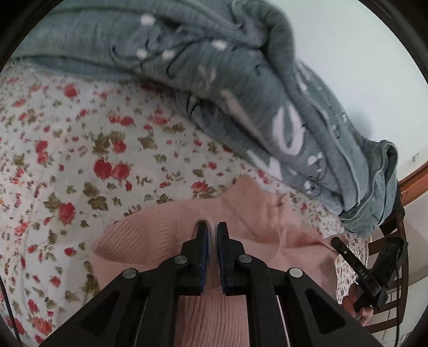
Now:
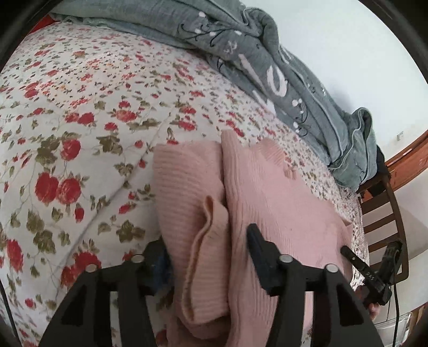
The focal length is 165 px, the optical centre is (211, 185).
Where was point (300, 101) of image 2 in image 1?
[319, 156]
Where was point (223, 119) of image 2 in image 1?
hidden
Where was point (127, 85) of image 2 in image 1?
[23, 262]
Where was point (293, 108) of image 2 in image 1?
[307, 167]
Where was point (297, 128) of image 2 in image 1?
[309, 189]
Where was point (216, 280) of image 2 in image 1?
out of view
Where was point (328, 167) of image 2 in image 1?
[339, 217]
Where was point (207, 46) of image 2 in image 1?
[164, 78]
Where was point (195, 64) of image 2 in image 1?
[146, 117]
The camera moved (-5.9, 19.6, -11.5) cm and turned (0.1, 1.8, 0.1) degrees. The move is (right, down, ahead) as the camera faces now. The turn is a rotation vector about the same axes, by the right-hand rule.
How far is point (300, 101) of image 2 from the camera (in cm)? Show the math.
Match in image 1: (319, 156)
Lens distortion: too large to triangulate
Estimated depth ≈ 39.7 cm
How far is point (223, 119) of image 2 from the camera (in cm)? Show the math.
Match in image 1: hidden, so can't triangulate
Estimated depth ≈ 24.9 cm
